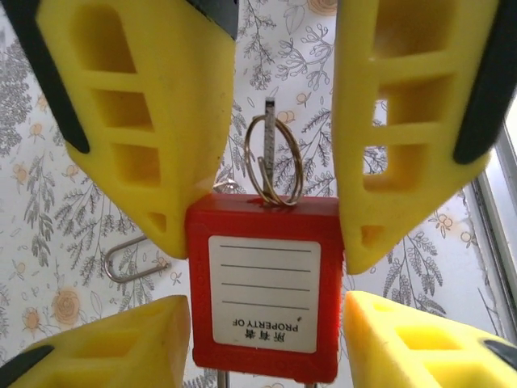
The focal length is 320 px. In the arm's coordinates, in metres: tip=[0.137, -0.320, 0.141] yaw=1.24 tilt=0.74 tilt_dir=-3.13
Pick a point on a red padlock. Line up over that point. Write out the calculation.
Red padlock: pixel (262, 275)
Going straight down, the gripper lands at: (267, 309)
Gap right in the picture ≈ 0.006 m
Gap up in the picture ≈ 0.010 m
Picture right, in the arm's axes = (cos(yaw), sin(yaw)) = (cos(1.24), sin(1.24)) = (0.325, 0.946)
Picture up, in the arm's axes = (-sin(yaw), cos(yaw)) = (-0.946, 0.325)
Move = gap right · picture right + gap up · picture up = 0.006 · (0.325, 0.946) + 0.010 · (-0.946, 0.325) = (-0.008, 0.009) m
Goal = tip + move = (0.137, -0.320) + (-0.008, 0.009) = (0.129, -0.311) m
Length of the move = √((-0.008)² + 0.009²) = 0.012 m
Lined up before moving (within 0.02 m)? 0.012 < 0.02, so yes
